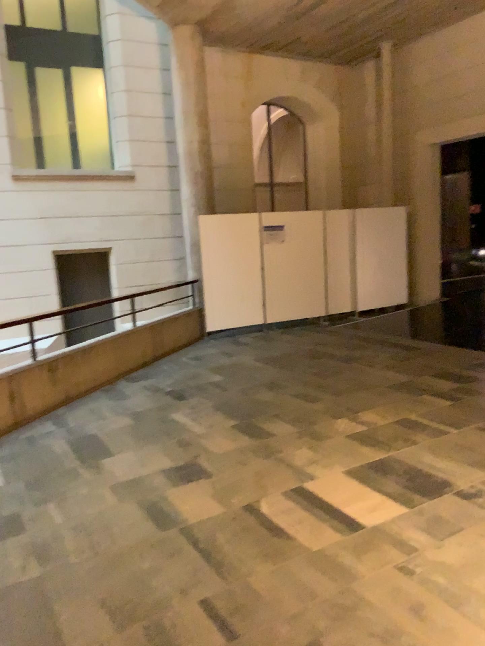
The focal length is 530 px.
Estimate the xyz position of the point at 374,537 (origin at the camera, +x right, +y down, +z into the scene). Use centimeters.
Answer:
(67, 111, 274)

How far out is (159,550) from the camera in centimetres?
273

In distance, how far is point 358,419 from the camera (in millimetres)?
4410

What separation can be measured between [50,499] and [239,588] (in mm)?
1535

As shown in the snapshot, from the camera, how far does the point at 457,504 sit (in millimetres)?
3016

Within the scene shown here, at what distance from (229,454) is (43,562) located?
5.00 ft

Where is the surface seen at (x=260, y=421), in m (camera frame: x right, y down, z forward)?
(0.14, 0.85, 4.53)

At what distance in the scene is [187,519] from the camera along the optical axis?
3012 mm

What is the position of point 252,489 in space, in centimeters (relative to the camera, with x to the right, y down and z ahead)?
(6, 105, 333)

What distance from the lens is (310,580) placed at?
2.43 metres

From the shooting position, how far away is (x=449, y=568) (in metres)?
2.46

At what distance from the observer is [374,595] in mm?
2305

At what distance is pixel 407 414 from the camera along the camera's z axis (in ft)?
14.6

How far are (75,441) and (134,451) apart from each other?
594 mm

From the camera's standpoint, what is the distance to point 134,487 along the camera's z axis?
3455mm

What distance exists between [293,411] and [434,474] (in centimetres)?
155
